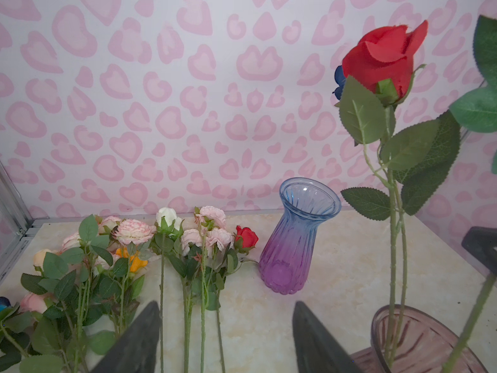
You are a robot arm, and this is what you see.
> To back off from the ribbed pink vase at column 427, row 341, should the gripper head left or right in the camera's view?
left
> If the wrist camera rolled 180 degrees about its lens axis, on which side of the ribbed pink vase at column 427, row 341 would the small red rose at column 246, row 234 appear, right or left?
right
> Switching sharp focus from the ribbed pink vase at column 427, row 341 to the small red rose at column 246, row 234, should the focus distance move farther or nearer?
farther
